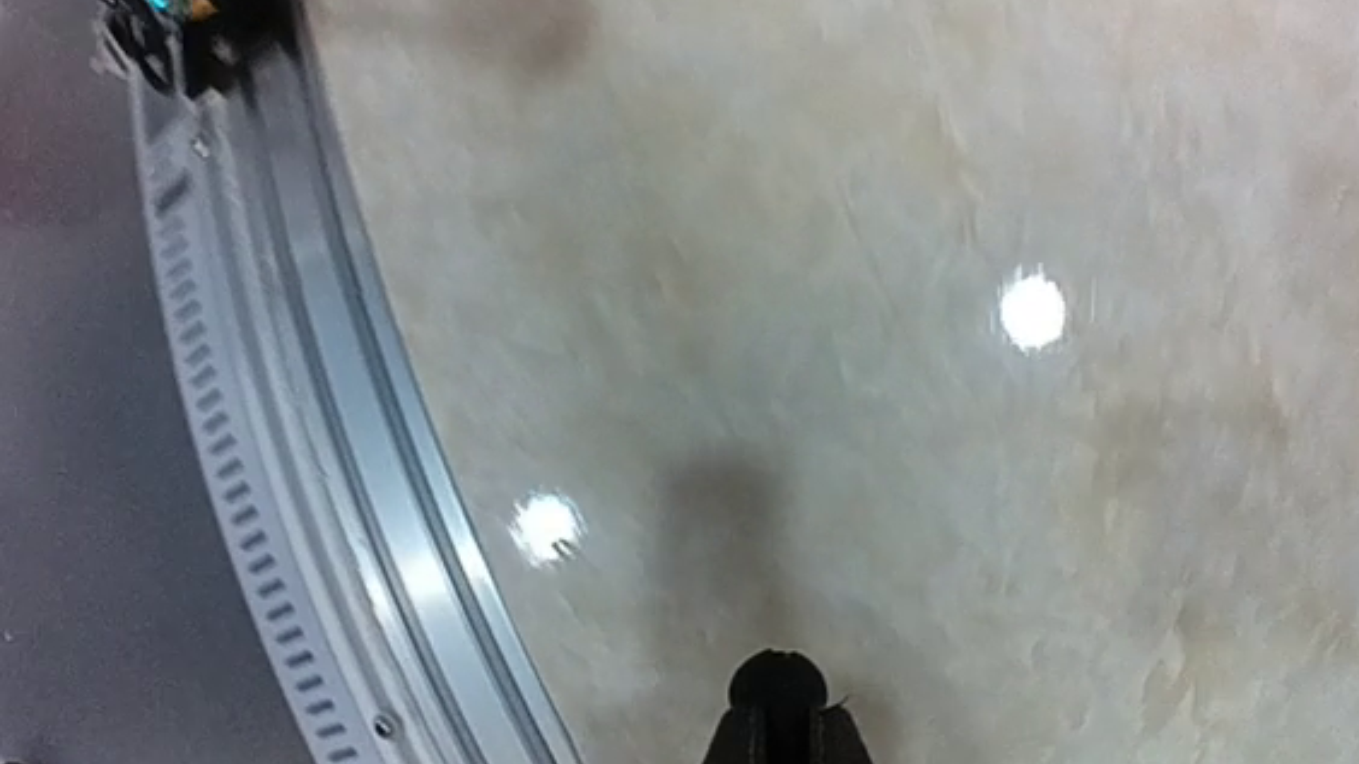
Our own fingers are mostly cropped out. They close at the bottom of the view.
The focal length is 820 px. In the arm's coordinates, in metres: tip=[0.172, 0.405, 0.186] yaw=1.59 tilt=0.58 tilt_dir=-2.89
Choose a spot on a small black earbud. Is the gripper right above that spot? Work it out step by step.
Small black earbud: pixel (777, 688)
Spot straight below the gripper: (784, 741)
Error right in the picture ≈ -0.002 m
Error up in the picture ≈ 0.006 m
Picture right, in the arm's axes = (cos(yaw), sin(yaw)) = (cos(1.59), sin(1.59)) = (-0.019, 1.000)
Picture up, in the arm's axes = (-sin(yaw), cos(yaw)) = (-1.000, -0.019)
Move = error right × picture right + error up × picture up = -0.002 × (-0.019, 1.000) + 0.006 × (-1.000, -0.019) = (-0.006, -0.002) m
Goal = tip + move = (0.172, 0.405) + (-0.006, -0.002) = (0.166, 0.403) m
Distance to move = √((-0.006)² + (-0.002)²) = 0.006 m
Lined up (within 0.02 m)? 0.006 < 0.02, so yes
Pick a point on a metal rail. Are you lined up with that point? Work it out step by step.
Metal rail: pixel (290, 442)
Spot straight below the gripper: (784, 741)
Error right in the picture ≈ -0.232 m
Error up in the picture ≈ 0.032 m
Picture right, in the arm's axes = (cos(yaw), sin(yaw)) = (cos(1.59), sin(1.59)) = (-0.019, 1.000)
Picture up, in the arm's axes = (-sin(yaw), cos(yaw)) = (-1.000, -0.019)
Move = error right × picture right + error up × picture up = -0.232 × (-0.019, 1.000) + 0.032 × (-1.000, -0.019) = (-0.028, -0.233) m
Goal = tip + move = (0.172, 0.405) + (-0.028, -0.233) = (0.144, 0.172) m
Distance to move = √((-0.028)² + (-0.233)²) = 0.235 m
Lined up (within 0.02 m)? 0.235 ≥ 0.02, so no
